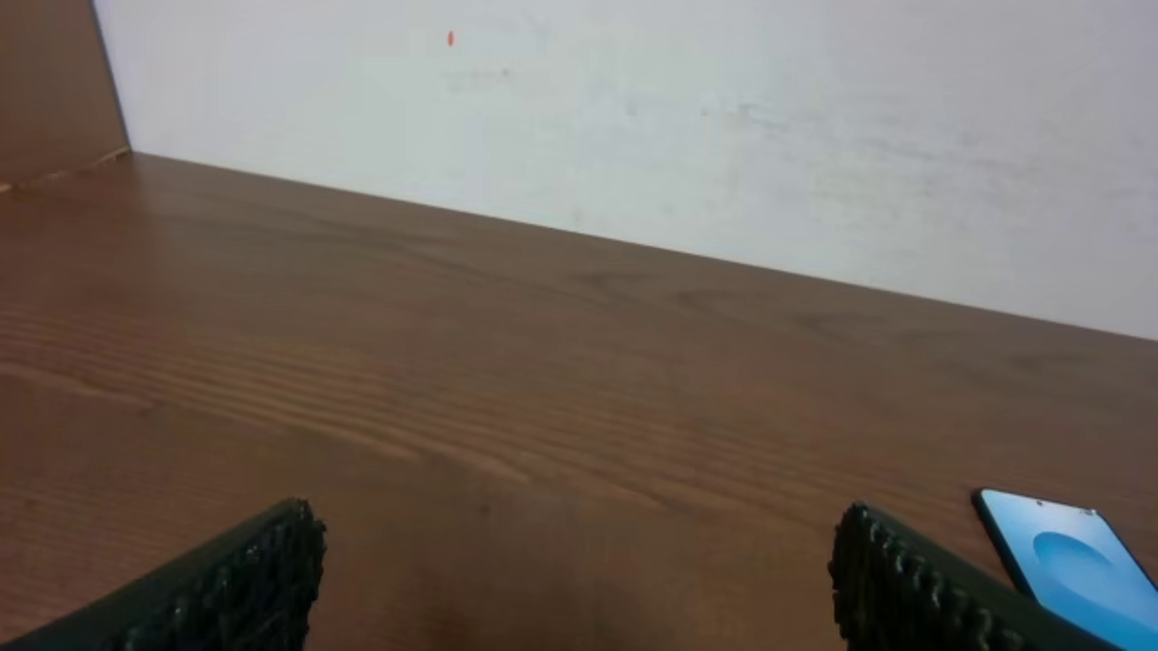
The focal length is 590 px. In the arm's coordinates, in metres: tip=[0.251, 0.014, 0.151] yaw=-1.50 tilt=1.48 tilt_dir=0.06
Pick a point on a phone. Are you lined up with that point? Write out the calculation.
Phone: at (1072, 566)
Where the gripper would land if lowered straight down: below the picture
Offset right in the picture ≈ 0.291 m
Offset up in the picture ≈ 0.139 m
Picture right, in the arm's axes = (cos(yaw), sin(yaw)) = (cos(-1.50), sin(-1.50)) = (0.071, -0.997)
Picture up, in the arm's axes = (-sin(yaw), cos(yaw)) = (0.997, 0.071)
Move = offset right * picture right + offset up * picture up = 0.291 * (0.071, -0.997) + 0.139 * (0.997, 0.071) = (0.159, -0.280) m
New position = tip + move = (0.251, 0.014) + (0.159, -0.280) = (0.410, -0.266) m
Distance to move = sqrt(0.159^2 + (-0.280)^2) = 0.322 m
Lined up (within 0.02 m)? 0.322 >= 0.02, so no
